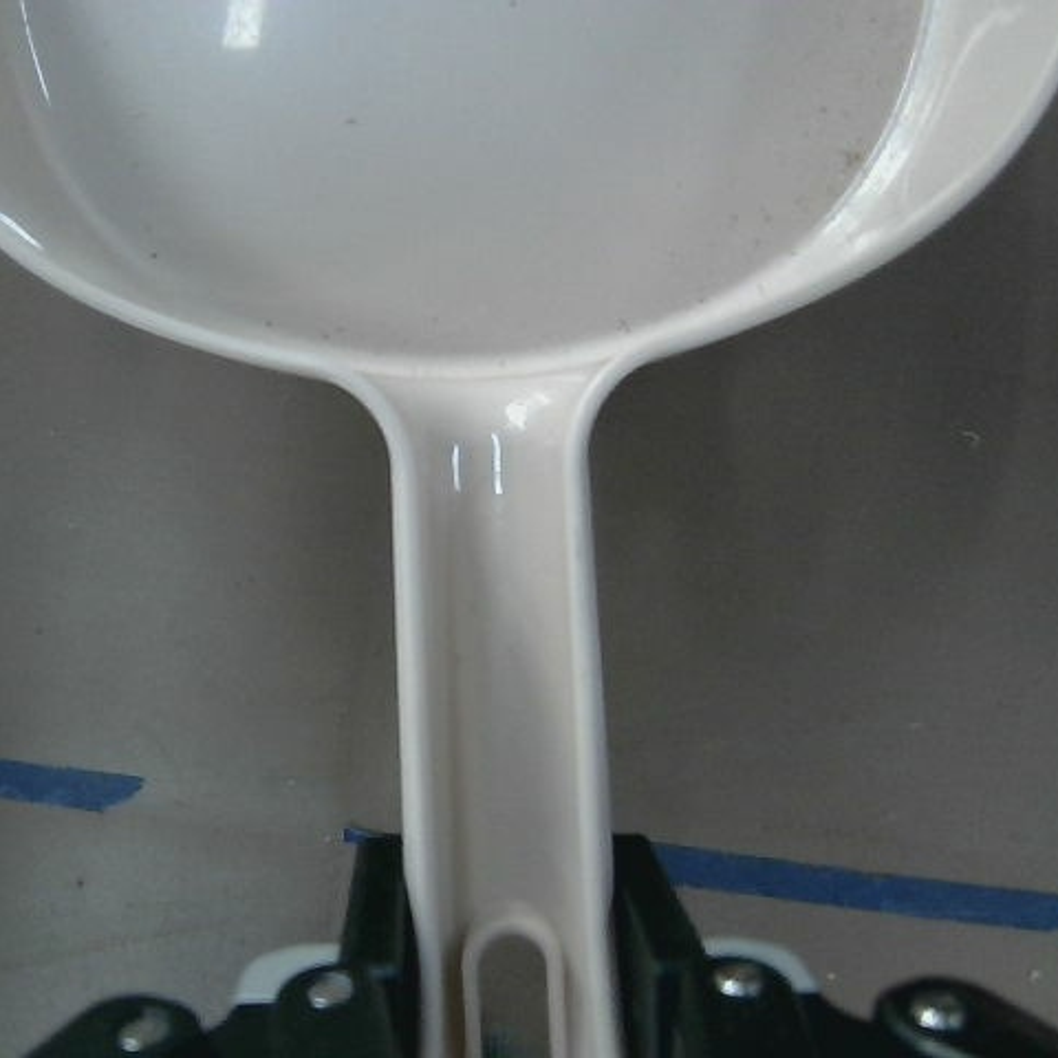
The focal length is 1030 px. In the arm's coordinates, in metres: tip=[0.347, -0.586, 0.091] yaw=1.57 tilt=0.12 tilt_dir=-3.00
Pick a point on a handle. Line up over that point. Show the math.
Handle: pixel (505, 832)
Spot straight below the gripper: (500, 898)
Gap right in the picture ≈ 0.000 m
Gap up in the picture ≈ 0.014 m
Picture right, in the arm's axes = (cos(yaw), sin(yaw)) = (cos(1.57), sin(1.57)) = (0.001, 1.000)
Picture up, in the arm's axes = (-sin(yaw), cos(yaw)) = (-1.000, 0.001)
Move = gap right · picture right + gap up · picture up = 0.000 · (0.001, 1.000) + 0.014 · (-1.000, 0.001) = (-0.014, 0.000) m
Target = tip + move = (0.347, -0.586) + (-0.014, 0.000) = (0.333, -0.586) m
Length of the move = √((-0.014)² + 0.000²) = 0.014 m
Lined up to begin with (within 0.02 m)? 0.014 < 0.02, so yes
